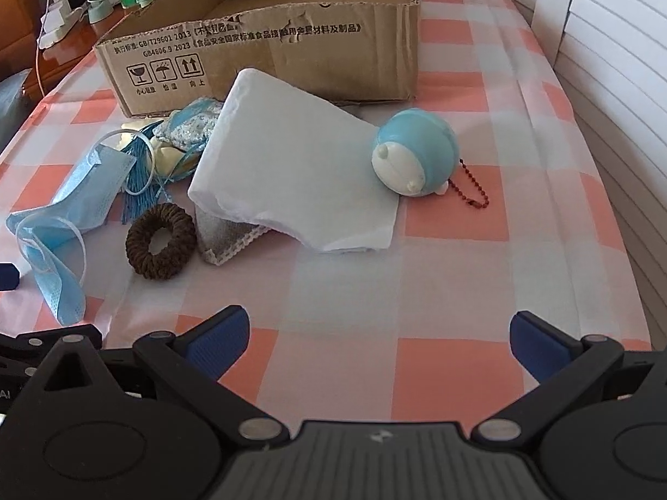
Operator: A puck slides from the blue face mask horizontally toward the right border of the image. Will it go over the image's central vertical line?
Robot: yes
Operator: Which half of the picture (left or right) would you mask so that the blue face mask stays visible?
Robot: right
